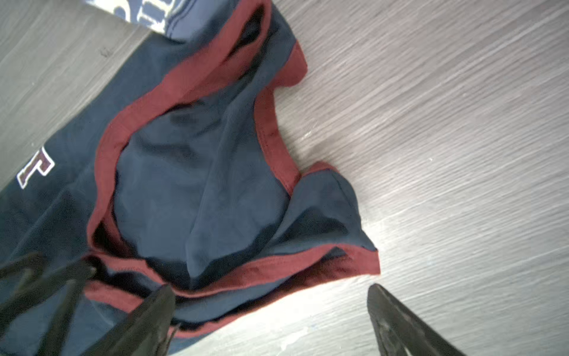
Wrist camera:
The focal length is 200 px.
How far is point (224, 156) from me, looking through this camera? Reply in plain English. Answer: Close to 6.1 inches.
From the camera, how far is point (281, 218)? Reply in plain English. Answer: Point (281, 218) sits about 6.3 inches away.
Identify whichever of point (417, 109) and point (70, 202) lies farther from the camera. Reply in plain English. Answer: Looks like point (70, 202).
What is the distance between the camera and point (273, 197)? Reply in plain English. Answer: Depth: 6.3 inches.
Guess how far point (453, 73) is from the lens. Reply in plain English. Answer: I'd estimate 5.0 inches.
